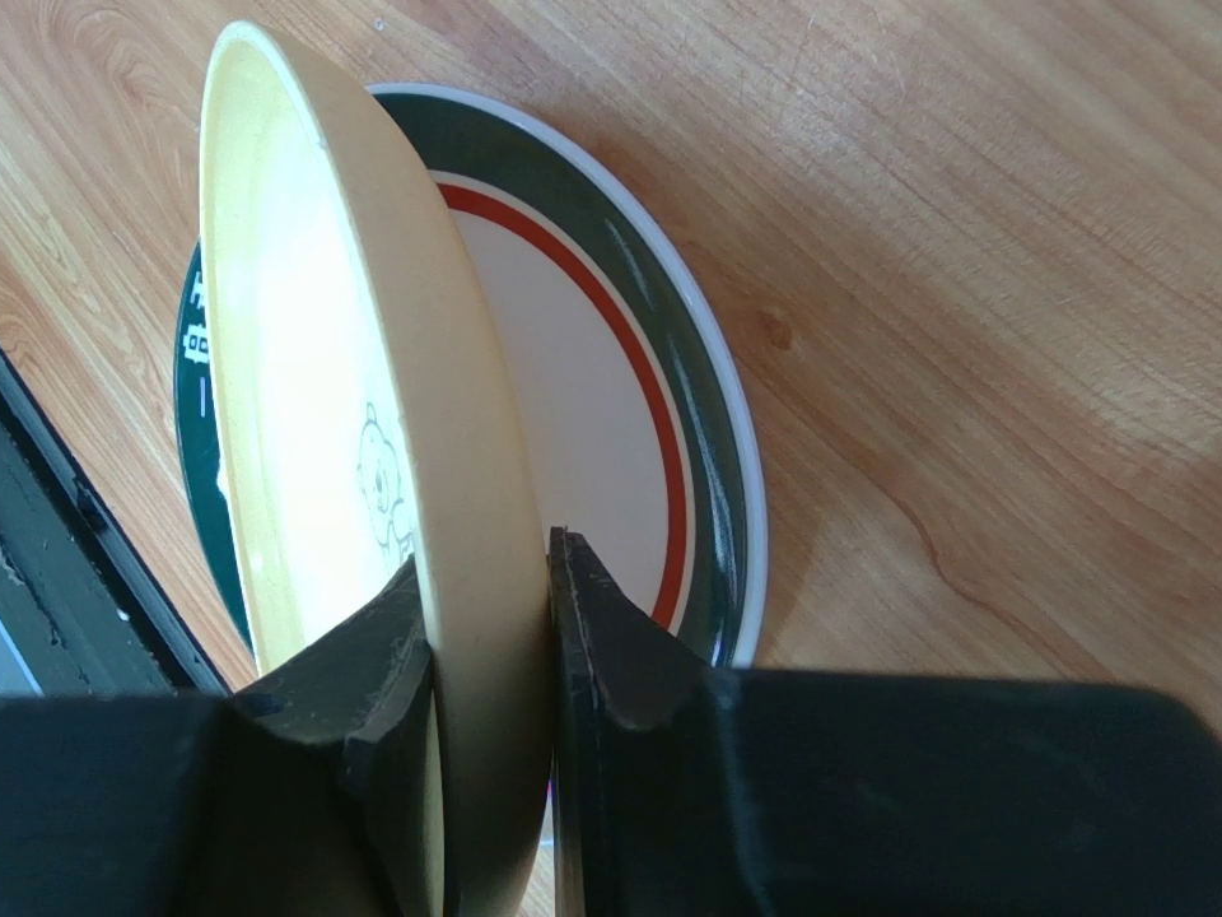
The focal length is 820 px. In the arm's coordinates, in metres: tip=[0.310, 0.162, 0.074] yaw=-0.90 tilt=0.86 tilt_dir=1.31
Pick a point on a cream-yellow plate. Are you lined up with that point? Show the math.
Cream-yellow plate: at (329, 383)
Going straight down, the gripper lands at: (615, 494)
Offset right in the picture ≈ -0.092 m
Offset up in the picture ≈ 0.018 m
Picture right, in the arm's axes = (cos(yaw), sin(yaw)) = (cos(-0.90), sin(-0.90)) = (0.622, -0.783)
Picture up, in the arm's axes = (-sin(yaw), cos(yaw)) = (0.783, 0.622)
Move = offset right × picture right + offset up × picture up = -0.092 × (0.622, -0.783) + 0.018 × (0.783, 0.622) = (-0.043, 0.083) m
New position = tip + move = (0.310, 0.162) + (-0.043, 0.083) = (0.267, 0.245) m
Length of the move = √((-0.043)² + 0.083²) = 0.093 m
Lined up (within 0.02 m)? 0.093 ≥ 0.02, so no
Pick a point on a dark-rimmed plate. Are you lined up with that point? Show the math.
Dark-rimmed plate: at (615, 403)
Going straight down, the gripper lands at: (615, 494)
Offset right in the picture ≈ 0.000 m
Offset up in the picture ≈ 0.021 m
Picture right, in the arm's axes = (cos(yaw), sin(yaw)) = (cos(-0.90), sin(-0.90)) = (0.622, -0.783)
Picture up, in the arm's axes = (-sin(yaw), cos(yaw)) = (0.783, 0.622)
Move = offset right × picture right + offset up × picture up = 0.000 × (0.622, -0.783) + 0.021 × (0.783, 0.622) = (0.016, 0.013) m
New position = tip + move = (0.310, 0.162) + (0.016, 0.013) = (0.326, 0.175) m
Length of the move = √(0.016² + 0.013²) = 0.021 m
Lined up (within 0.02 m)? 0.021 ≥ 0.02, so no
